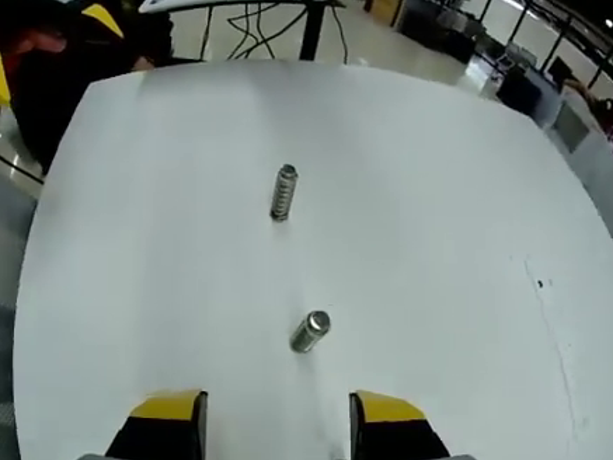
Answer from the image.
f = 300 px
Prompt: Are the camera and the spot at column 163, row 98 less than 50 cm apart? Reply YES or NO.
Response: YES

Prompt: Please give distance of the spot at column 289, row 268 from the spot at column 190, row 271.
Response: 8.1 cm

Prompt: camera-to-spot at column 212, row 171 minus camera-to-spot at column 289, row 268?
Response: 4.6 cm

